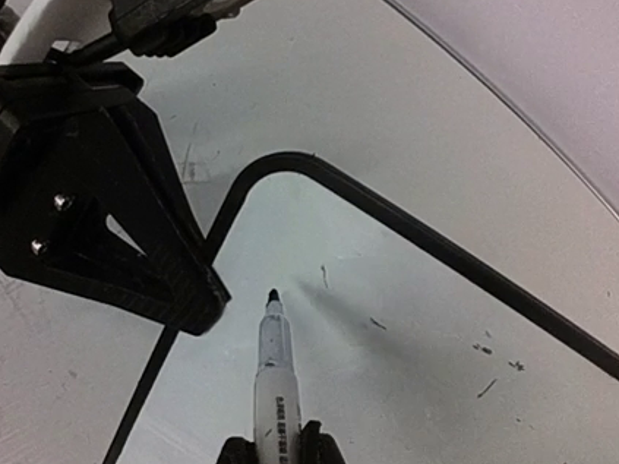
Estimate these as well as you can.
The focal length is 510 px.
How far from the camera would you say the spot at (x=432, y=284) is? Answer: 5.7 inches
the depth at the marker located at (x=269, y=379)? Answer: 4.2 inches
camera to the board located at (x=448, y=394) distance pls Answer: 5.9 inches
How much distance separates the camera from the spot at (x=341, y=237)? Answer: 6.1 inches
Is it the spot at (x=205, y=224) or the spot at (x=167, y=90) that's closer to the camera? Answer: the spot at (x=205, y=224)
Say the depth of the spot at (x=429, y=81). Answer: 20.7 inches
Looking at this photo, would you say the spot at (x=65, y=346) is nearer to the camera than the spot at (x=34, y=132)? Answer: no
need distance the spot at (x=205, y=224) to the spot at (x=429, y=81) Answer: 12.2 inches
